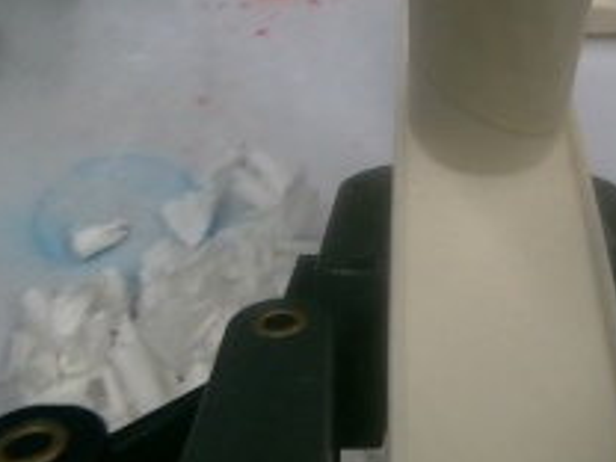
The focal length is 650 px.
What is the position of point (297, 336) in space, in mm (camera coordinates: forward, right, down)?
(72, -1, 11)

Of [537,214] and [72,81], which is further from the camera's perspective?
[72,81]

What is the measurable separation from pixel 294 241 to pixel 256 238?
0.44 inches

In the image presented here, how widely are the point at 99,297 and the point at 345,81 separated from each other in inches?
4.61

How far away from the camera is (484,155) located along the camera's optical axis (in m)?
0.090

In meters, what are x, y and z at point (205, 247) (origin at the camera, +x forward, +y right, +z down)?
(0.187, -0.027, 0.004)

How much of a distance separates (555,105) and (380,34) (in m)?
0.185

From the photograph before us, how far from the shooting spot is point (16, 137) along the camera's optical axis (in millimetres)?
206

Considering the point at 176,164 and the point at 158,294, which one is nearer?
the point at 158,294

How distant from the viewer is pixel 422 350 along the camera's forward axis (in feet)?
0.243

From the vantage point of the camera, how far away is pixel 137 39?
0.239m

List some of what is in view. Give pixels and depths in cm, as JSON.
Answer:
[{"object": "scraps", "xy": [152, 294], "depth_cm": 17.3}]

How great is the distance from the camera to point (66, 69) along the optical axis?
0.226 m

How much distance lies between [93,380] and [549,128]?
0.120 metres

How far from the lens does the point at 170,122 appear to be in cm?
21.7

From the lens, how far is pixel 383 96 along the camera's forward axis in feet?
0.780

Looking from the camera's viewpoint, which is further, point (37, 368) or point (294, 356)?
point (37, 368)

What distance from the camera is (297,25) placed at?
0.844ft
